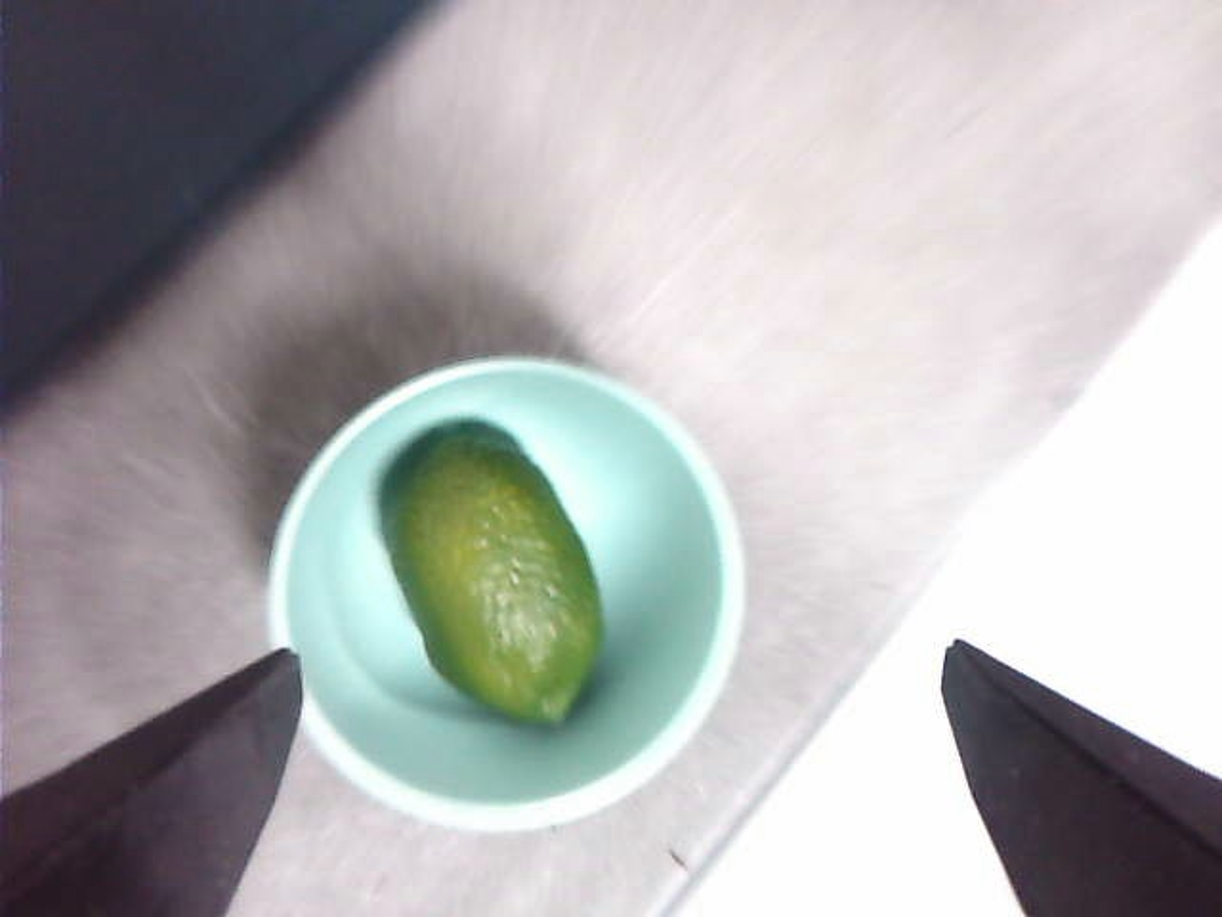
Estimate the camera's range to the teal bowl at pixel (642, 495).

I'd say 26.0 centimeters.

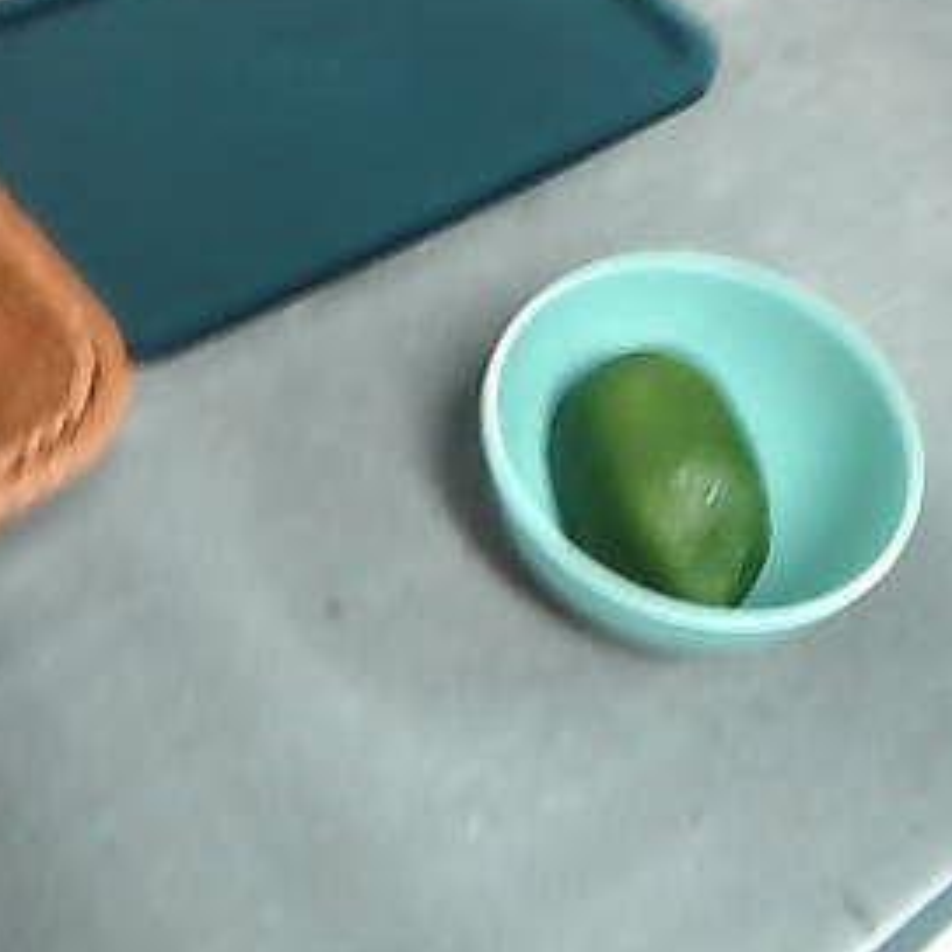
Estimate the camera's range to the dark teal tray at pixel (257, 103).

I'd say 55.5 centimeters.

